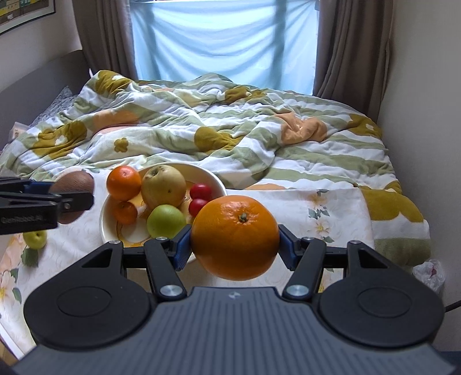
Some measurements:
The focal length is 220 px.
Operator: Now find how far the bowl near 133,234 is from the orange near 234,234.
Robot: 244 mm.
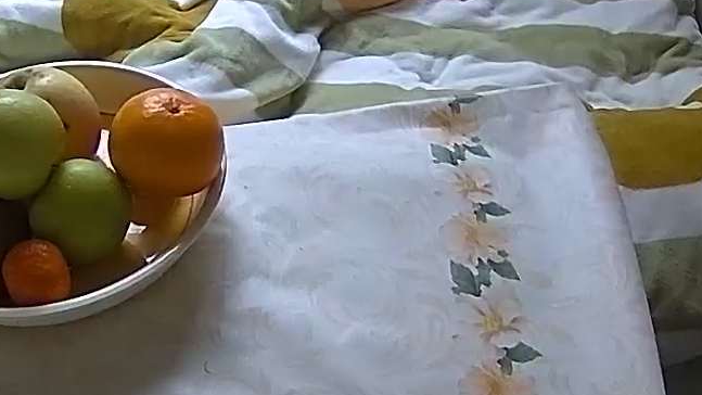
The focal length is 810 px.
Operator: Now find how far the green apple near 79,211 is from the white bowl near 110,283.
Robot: 38 mm.
